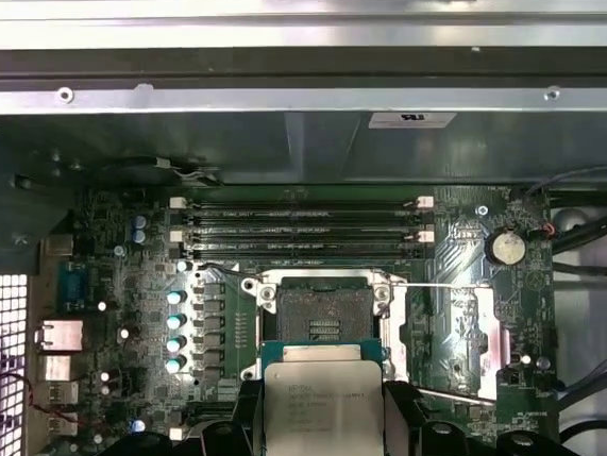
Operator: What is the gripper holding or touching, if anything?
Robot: The gripper is holding a computer processor with a metal top.
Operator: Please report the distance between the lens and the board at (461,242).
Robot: It's roughly 26.5 cm from the lens.
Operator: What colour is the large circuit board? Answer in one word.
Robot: Green
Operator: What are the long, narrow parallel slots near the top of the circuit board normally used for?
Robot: Holding memory modules
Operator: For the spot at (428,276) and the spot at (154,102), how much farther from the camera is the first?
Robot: That's about 14.3 cm.
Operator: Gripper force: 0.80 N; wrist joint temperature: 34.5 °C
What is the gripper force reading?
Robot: The gripper force reading is 0.80 N.
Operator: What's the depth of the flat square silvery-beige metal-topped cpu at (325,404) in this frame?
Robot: Roughly 15.1 cm from the viewpoint.
